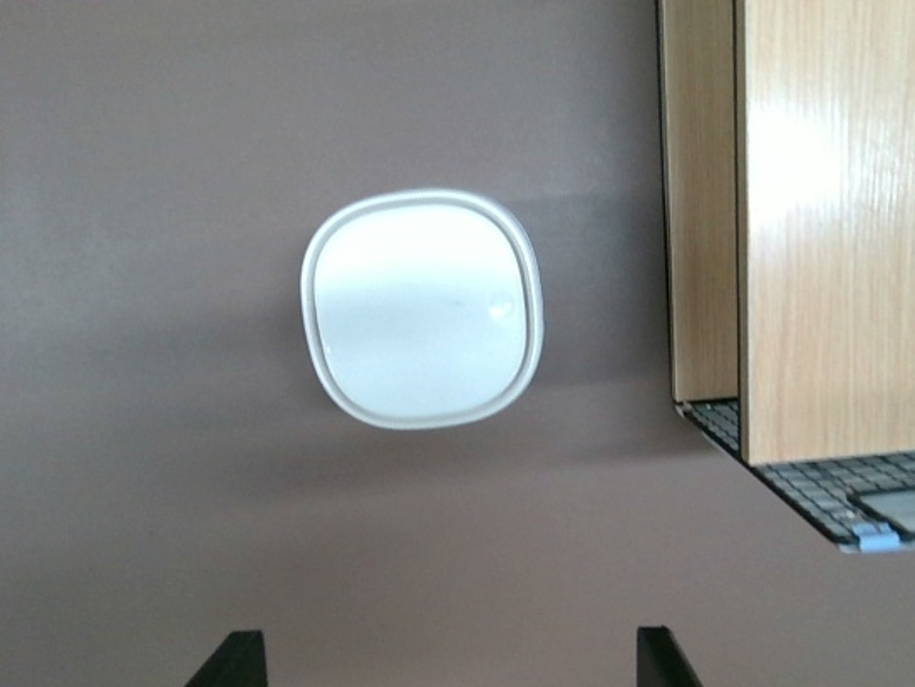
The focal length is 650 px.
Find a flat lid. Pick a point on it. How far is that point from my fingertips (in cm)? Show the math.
Where the fingertips would meet: pixel (457, 625), depth ≈ 15.5 cm
Flat lid: pixel (421, 310), depth ≈ 35.7 cm
Ahead = object depth - fingertip depth = 35.7 - 15.5 = 20.2 cm
Right of the fingertips ≈ -3.3 cm
Down from the fingertips ≈ -10.4 cm
Straight-line distance = sqrt(ahead^2 + right^2 + down^2) = sqrt(20.2^2 + (-3.3)^2 + (-10.4)^2) = 23.0 cm
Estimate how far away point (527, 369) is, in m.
0.368
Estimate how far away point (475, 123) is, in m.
0.466
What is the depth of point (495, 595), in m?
0.550
